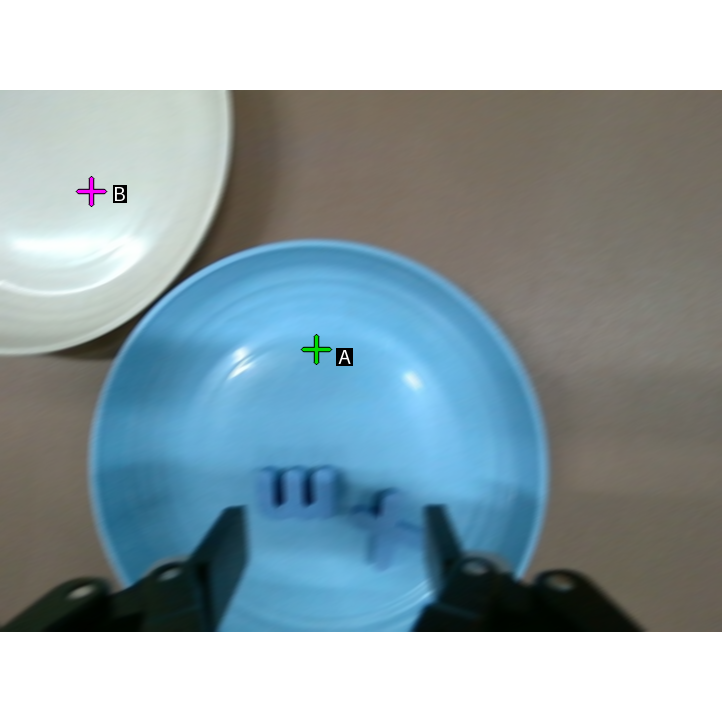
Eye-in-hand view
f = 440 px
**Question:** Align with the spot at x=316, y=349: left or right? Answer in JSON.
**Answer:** {"estimate": "left"}

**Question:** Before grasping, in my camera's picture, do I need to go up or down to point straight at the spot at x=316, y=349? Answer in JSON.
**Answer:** {"estimate": "up"}

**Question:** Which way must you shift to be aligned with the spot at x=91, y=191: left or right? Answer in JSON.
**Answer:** {"estimate": "left"}

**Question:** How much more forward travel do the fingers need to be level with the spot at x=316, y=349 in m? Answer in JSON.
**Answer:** {"estimate_m": 0.050}

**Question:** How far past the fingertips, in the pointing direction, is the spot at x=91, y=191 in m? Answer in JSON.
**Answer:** {"estimate_m": 0.065}

